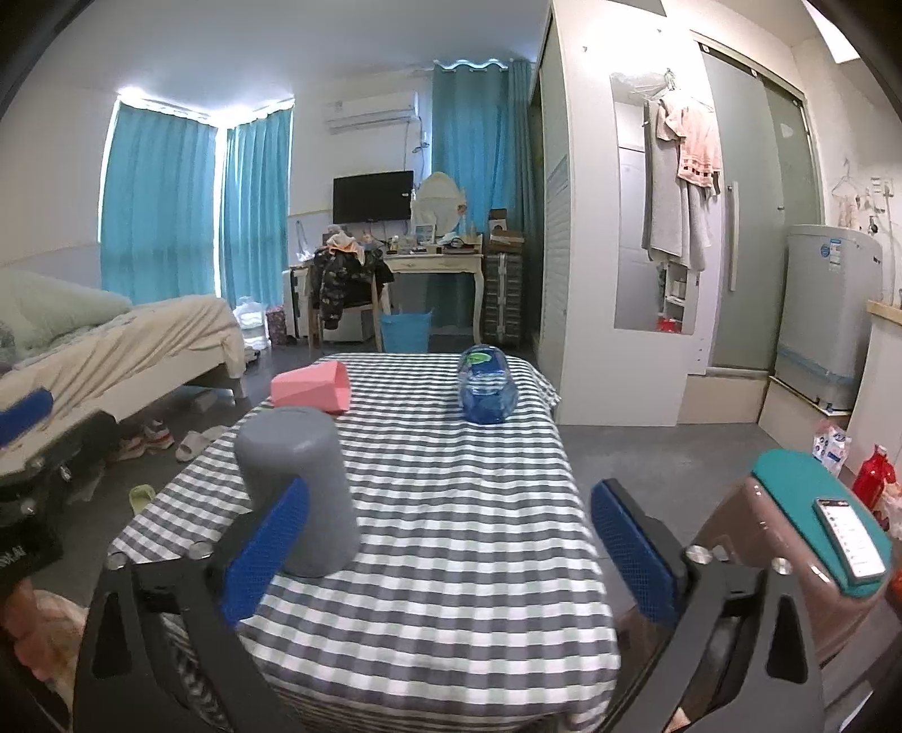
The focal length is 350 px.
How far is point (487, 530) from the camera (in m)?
0.237
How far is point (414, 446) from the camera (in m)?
0.353
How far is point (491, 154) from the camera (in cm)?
237.5
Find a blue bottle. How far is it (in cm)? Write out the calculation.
Position in the image: (490, 393)
Endpoints: (459, 386), (515, 383)
Apparent span = √((515 - 459)² + (386 - 383)²) = 56 px
Real span ≈ 6.1 cm
Distance from the camera = focal length × real span / apparent span = 350 × 6.1 / 56 = 38.1 cm
